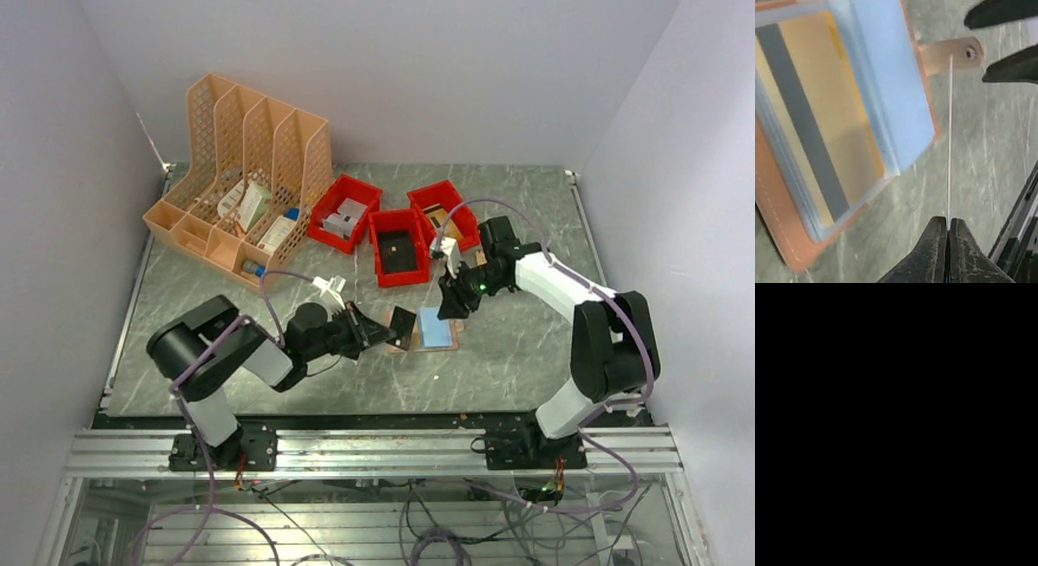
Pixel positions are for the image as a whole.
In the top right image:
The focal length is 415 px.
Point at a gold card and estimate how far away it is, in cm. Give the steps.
Location: (812, 100)
Edges: (785, 20), (860, 200)
Size in pixels = sqrt((860 - 785)**2 + (200 - 20)**2) = 195 px
Physical size ~ 8.6 cm
Depth = focal length * physical size / size in pixels = 415 * 8.6 / 195 = 18.3 cm
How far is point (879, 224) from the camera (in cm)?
23.7
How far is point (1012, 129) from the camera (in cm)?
49.5
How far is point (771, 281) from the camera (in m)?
0.167
